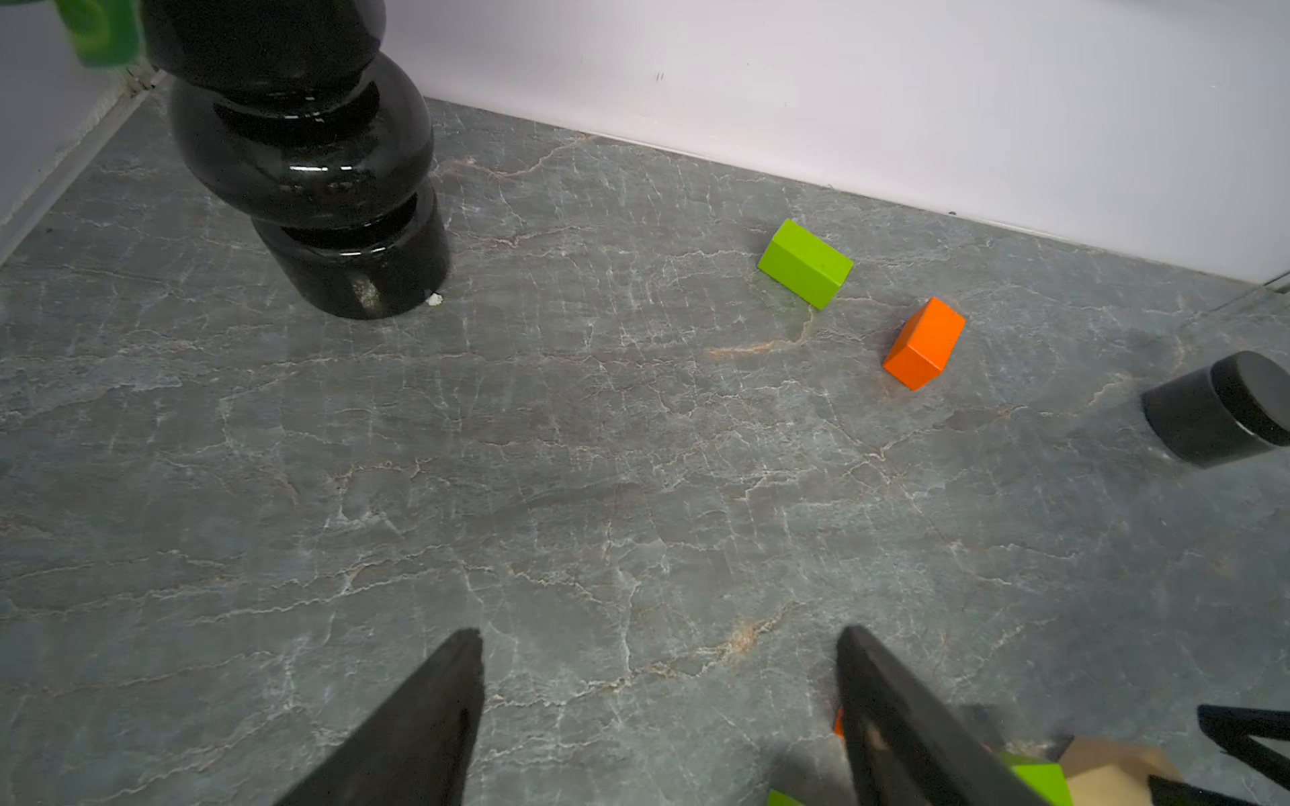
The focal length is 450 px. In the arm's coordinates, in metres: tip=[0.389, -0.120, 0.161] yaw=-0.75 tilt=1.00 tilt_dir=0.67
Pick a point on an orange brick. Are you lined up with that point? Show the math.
Orange brick: at (916, 362)
Spot straight below the gripper: (583, 663)
Gap right in the image ≈ 0.219 m
Gap up in the image ≈ 0.174 m
Image right, in the arm's axes = (cos(yaw), sin(yaw)) = (cos(-0.75), sin(-0.75)) = (0.732, -0.682)
Image up, in the arm's axes = (-sin(yaw), cos(yaw)) = (0.682, 0.732)
Move = gap right × image right + gap up × image up = 0.219 × (0.732, -0.682) + 0.174 × (0.682, 0.732) = (0.279, -0.022) m
New position = tip + move = (0.389, -0.120) + (0.279, -0.022) = (0.668, -0.142) m
Length of the move = √(0.279² + (-0.022)²) = 0.280 m
Lined up (within 0.02 m)? 0.280 ≥ 0.02, so no
